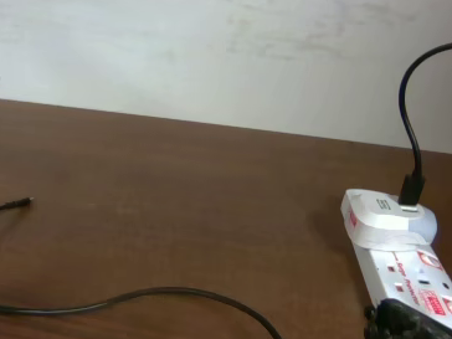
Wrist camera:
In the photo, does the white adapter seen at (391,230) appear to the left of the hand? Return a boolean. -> False
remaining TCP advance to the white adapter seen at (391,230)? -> Approximately 0.214 m
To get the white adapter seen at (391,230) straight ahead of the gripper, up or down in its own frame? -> Down
